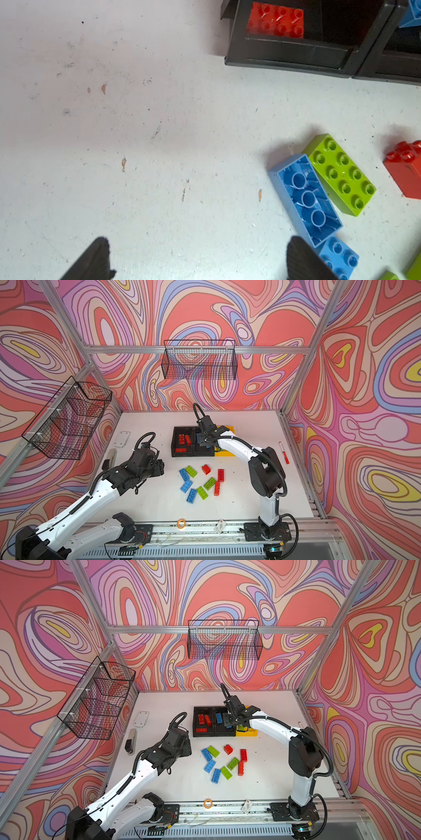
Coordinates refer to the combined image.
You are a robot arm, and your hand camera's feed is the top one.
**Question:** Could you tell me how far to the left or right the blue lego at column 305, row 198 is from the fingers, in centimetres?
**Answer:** Approximately 9.5 cm to the right.

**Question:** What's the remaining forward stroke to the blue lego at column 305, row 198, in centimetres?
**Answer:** About 11.2 cm.

